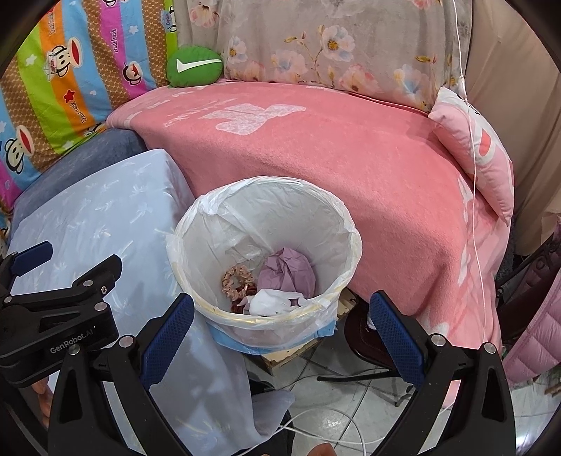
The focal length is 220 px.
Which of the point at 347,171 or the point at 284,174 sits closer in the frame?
the point at 347,171

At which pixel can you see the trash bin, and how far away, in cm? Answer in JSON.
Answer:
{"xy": [267, 253], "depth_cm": 46.7}

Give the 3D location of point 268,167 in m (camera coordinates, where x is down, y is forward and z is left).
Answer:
(-0.127, 0.388, 0.025)

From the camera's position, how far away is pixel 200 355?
18.6 centimetres

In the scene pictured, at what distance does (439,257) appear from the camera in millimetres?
273

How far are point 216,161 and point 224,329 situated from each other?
14.40 inches

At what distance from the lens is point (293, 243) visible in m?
0.434

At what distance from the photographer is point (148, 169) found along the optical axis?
1.389 feet

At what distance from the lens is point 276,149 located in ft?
1.256

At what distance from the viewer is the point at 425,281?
0.995ft

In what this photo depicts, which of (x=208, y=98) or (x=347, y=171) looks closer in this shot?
(x=347, y=171)

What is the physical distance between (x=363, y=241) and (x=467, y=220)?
0.277m

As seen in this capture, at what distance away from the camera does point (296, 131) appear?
0.446 m

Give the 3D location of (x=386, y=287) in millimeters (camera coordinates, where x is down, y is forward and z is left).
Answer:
(95, 355, -190)

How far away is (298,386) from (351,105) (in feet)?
3.568

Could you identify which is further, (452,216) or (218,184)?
(218,184)

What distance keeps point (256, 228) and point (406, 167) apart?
32.1 centimetres

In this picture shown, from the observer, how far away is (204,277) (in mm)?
331
